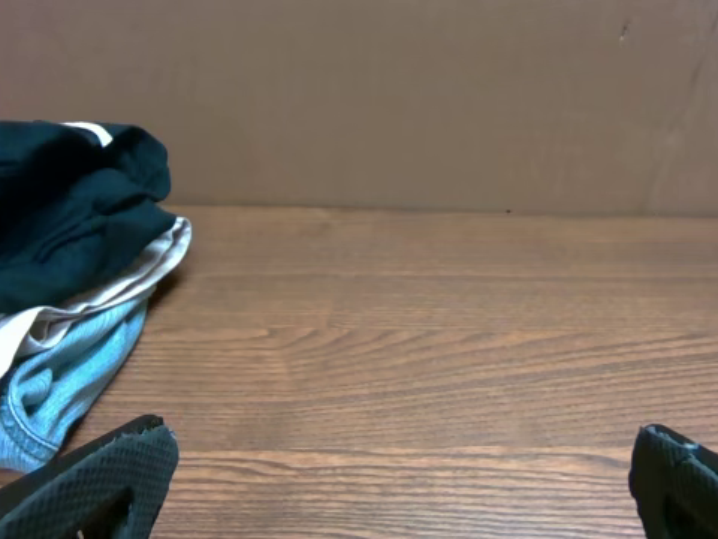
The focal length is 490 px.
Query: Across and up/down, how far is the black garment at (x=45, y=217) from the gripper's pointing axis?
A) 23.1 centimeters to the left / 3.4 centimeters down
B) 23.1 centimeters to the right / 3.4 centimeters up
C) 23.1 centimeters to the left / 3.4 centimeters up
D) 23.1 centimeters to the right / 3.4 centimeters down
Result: A) 23.1 centimeters to the left / 3.4 centimeters down
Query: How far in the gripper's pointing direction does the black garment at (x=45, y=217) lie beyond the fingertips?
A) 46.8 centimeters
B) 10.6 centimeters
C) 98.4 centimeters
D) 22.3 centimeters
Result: D) 22.3 centimeters
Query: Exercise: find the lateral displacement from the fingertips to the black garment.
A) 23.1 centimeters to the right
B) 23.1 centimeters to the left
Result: B) 23.1 centimeters to the left
